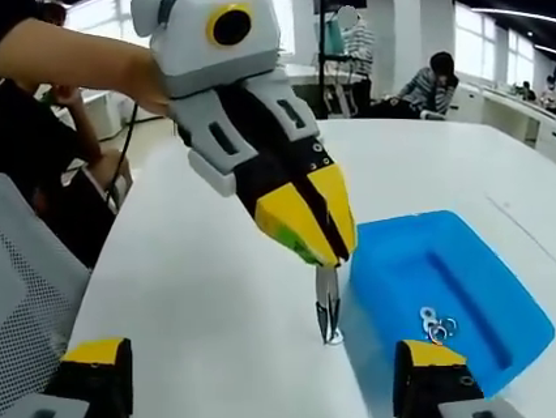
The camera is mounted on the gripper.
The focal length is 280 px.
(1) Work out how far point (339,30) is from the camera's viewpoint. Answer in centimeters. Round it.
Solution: 153 centimeters.
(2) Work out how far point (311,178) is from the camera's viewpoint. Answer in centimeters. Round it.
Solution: 14 centimeters.
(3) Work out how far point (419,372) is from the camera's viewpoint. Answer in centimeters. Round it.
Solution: 8 centimeters.
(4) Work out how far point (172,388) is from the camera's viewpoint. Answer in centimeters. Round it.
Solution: 16 centimeters.
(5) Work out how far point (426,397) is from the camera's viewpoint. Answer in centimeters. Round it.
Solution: 6 centimeters.
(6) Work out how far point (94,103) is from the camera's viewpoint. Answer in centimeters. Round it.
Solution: 303 centimeters.
